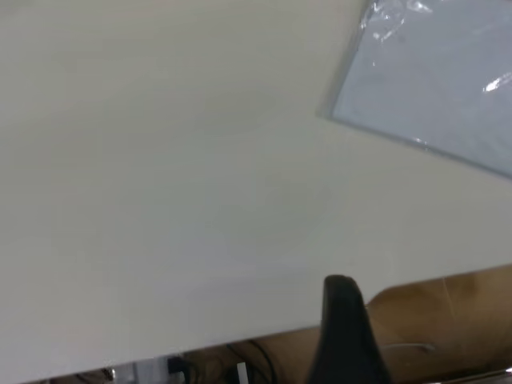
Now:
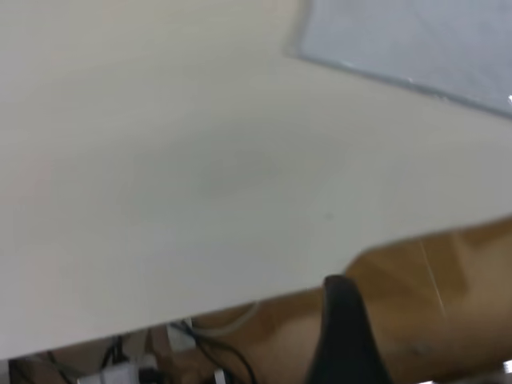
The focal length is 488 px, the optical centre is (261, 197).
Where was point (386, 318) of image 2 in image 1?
[398, 317]
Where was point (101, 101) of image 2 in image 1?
[158, 155]
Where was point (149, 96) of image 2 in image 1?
[199, 151]
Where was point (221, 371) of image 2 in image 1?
[243, 363]
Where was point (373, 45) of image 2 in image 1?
[395, 109]
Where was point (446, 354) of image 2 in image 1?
[453, 352]
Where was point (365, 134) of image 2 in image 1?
[386, 189]
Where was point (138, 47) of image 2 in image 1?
[189, 107]
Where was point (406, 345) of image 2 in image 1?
[416, 343]
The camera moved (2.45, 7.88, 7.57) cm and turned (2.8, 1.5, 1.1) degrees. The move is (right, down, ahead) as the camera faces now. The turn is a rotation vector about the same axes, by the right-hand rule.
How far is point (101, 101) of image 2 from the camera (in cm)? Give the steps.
Match in image 1: (158, 155)
Lens distortion: small
Without the rotation = (158, 155) rotated by (-2.8, -1.5, -1.1) degrees = (144, 181)
Parallax in y = 181 - 101 = 80 px
Pixels from centre = 181 - 197 = -16 px
Depth = (focal length × move down - pixels from centre × move ahead) / parallax = (488 × 7.88 - (-16) × 7.57) / 80 = (3845.44 - (-121.12)) / 80 = 3966.56 / 80 = 49.6 cm
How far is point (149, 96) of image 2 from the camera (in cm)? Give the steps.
Match in image 1: (199, 151)
Lens distortion: small
Without the rotation = (199, 151) rotated by (-2.8, -1.5, -1.1) degrees = (186, 176)
Parallax in y = 176 - 96 = 80 px
Pixels from centre = 176 - 197 = -21 px
Depth = (focal length × move down - pixels from centre × move ahead) / parallax = (488 × 7.88 - (-21) × 7.57) / 80 = (3845.44 - (-158.97)) / 80 = 4004.41 / 80 = 50.1 cm
